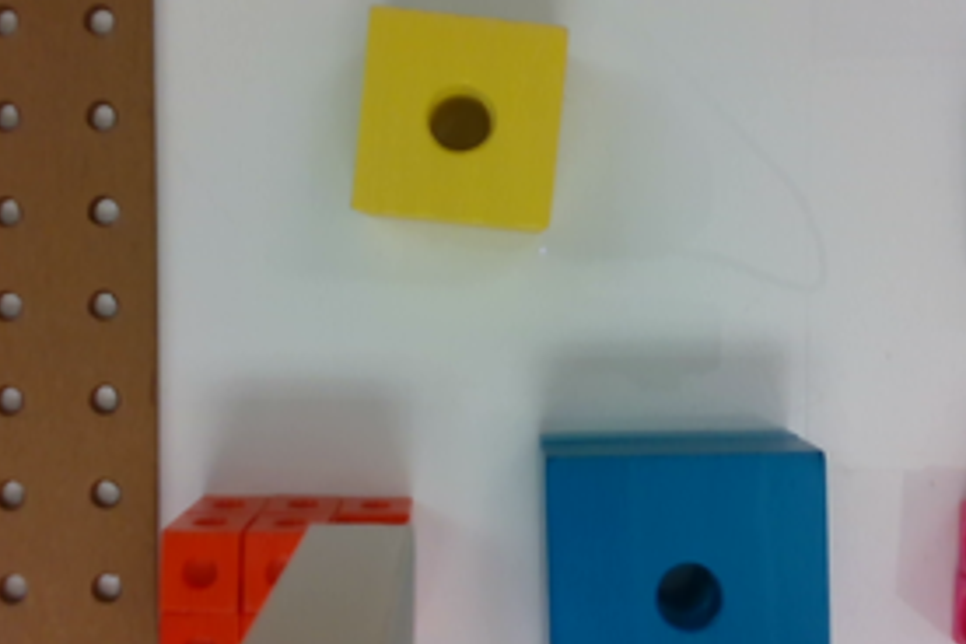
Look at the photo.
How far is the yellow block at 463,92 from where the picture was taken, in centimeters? Maybe 24.8 cm.
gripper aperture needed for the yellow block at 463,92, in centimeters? It's about 4.6 cm across.
